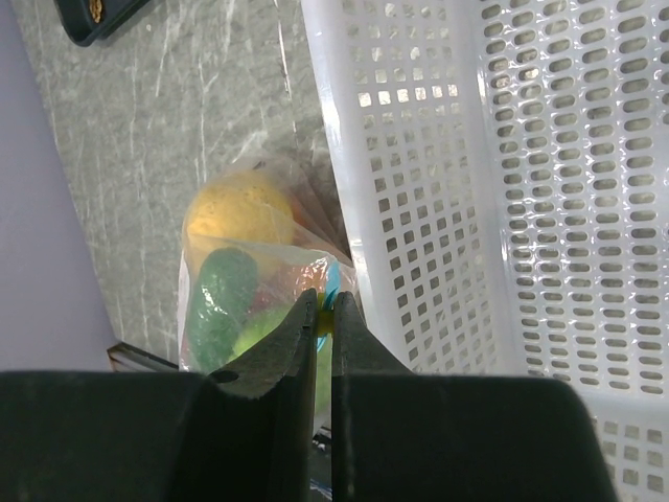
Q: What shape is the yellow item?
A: The yellow item is roundish.
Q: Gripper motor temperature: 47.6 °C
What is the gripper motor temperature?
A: The gripper motor temperature is 47.6 °C.
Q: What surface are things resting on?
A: A grey, marble-patterned surface.
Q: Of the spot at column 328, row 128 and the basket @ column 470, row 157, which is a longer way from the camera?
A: basket @ column 470, row 157
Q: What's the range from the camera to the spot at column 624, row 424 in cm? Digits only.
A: 23.9
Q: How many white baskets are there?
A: There is one white basket.
